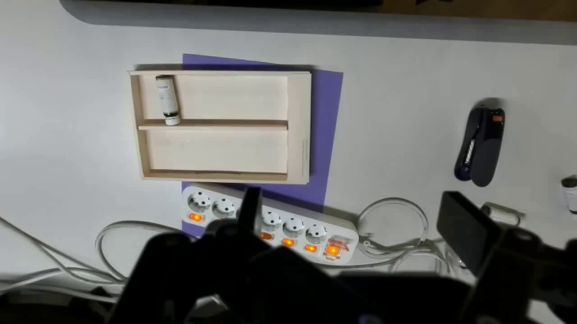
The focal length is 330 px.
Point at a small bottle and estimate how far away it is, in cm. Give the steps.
Location: (167, 96)
Edge pixels: (163, 75), (172, 125)
Size in the image = sqrt((172 - 163)**2 + (125 - 75)**2) = 51 px
Actual size ~ 7.7 cm
Distance from the camera = focal length * actual size / size in the image = 330 * 7.7 / 51 = 49.8 cm
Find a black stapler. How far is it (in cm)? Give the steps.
Location: (480, 146)
Edge pixels: (471, 181), (494, 98)
Size in the image = sqrt((494 - 471)**2 + (181 - 98)**2) = 86 px
Actual size ~ 13.8 cm
Distance from the camera = focal length * actual size / size in the image = 330 * 13.8 / 86 = 53.0 cm
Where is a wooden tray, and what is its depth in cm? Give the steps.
Location: (299, 135)
Edge pixels: (135, 120), (310, 125)
Size in the image = sqrt((310 - 135)**2 + (125 - 120)**2) = 175 px
Actual size ~ 28.2 cm
Distance from the camera = focal length * actual size / size in the image = 330 * 28.2 / 175 = 53.2 cm
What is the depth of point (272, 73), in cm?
50.5
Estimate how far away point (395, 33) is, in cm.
49.9
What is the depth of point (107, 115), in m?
0.548
